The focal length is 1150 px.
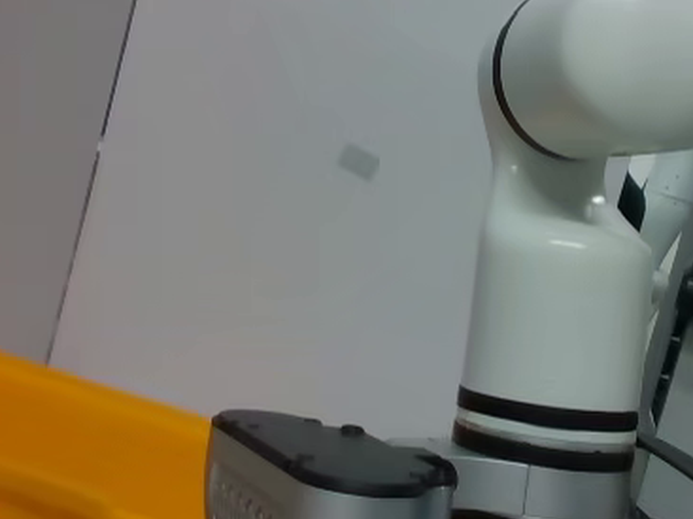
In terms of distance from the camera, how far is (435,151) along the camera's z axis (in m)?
0.860

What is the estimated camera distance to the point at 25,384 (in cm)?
63.9

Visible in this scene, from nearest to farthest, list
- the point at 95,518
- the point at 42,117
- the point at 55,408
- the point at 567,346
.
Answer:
the point at 567,346 < the point at 95,518 < the point at 55,408 < the point at 42,117

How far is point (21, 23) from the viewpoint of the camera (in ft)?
2.506

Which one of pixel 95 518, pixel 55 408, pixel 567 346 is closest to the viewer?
pixel 567 346

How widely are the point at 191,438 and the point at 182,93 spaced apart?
0.357 meters

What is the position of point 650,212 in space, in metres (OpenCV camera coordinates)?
(0.624, -0.097, 2.326)

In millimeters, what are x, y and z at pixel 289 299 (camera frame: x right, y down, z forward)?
(-44, 31, 894)

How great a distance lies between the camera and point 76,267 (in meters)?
0.922

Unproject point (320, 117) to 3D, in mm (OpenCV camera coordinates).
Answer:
(-20, -108, 875)

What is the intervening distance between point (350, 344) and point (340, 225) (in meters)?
0.092

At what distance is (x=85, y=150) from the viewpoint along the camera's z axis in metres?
0.890

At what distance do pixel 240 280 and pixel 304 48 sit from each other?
0.186m

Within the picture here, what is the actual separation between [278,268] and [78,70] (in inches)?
8.13

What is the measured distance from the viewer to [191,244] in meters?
0.904

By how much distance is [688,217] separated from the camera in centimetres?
234.7

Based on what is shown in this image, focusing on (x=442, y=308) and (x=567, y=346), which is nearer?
(x=567, y=346)

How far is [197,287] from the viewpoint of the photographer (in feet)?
2.976

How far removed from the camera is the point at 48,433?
63.7 cm

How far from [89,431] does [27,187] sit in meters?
0.257

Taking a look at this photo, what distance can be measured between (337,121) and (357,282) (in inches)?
4.87

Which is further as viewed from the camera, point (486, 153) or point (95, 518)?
point (486, 153)

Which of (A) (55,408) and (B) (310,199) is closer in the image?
(A) (55,408)
